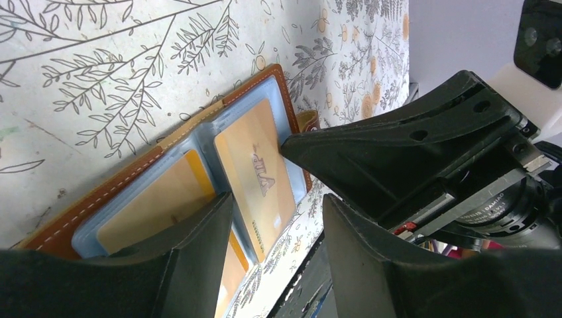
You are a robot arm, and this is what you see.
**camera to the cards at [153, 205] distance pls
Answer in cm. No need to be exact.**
11

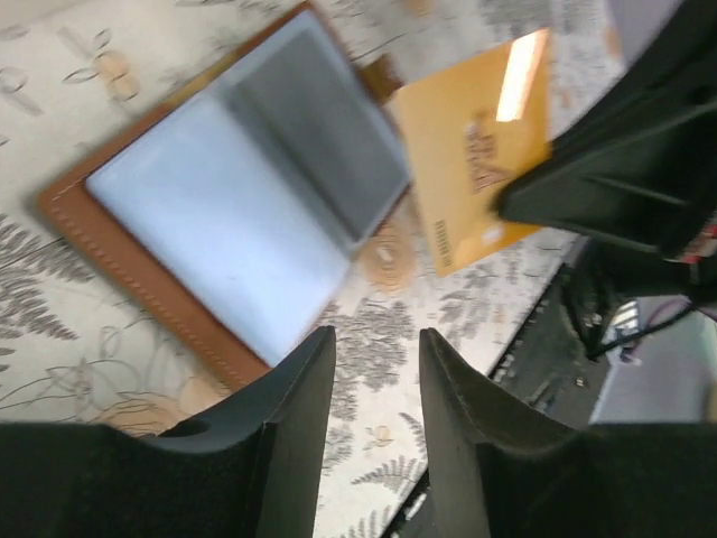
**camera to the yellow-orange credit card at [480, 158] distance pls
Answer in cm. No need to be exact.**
16

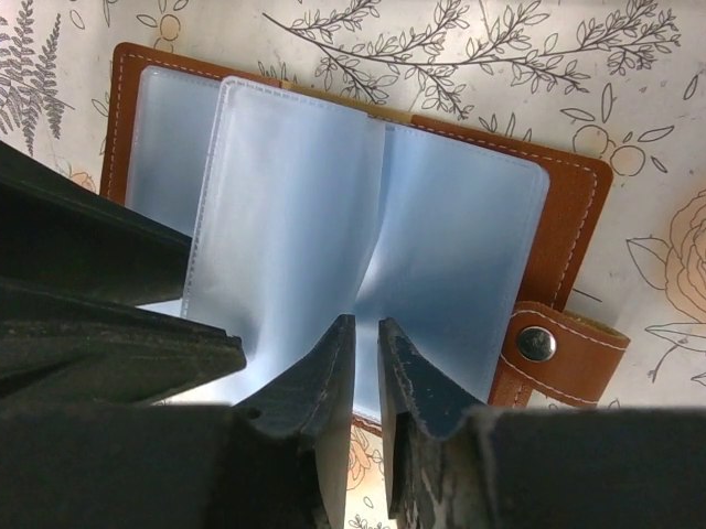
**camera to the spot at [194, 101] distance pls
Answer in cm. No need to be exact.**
16

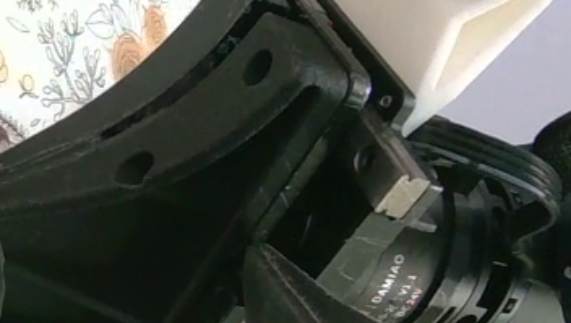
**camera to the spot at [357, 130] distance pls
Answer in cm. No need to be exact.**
14

